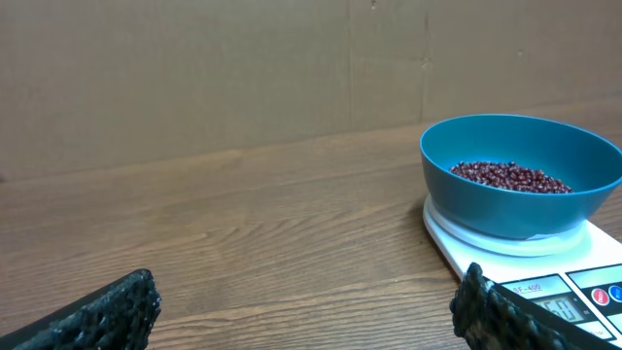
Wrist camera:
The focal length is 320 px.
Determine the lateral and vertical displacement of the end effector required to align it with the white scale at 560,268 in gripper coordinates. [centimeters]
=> The sideways and vertical offset from the gripper's axis to the white scale at 560,268 is 21.5 cm to the right and 11.9 cm down.
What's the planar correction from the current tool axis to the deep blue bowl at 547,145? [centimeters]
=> Go 25.8 cm to the right and 4.9 cm down.
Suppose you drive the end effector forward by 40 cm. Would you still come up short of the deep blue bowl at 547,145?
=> no
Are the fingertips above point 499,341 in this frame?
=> Yes.
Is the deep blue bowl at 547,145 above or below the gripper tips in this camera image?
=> In the camera image, the deep blue bowl at 547,145 is above the gripper tips.
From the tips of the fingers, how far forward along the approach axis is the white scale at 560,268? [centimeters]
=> About 13.7 cm along the axis.
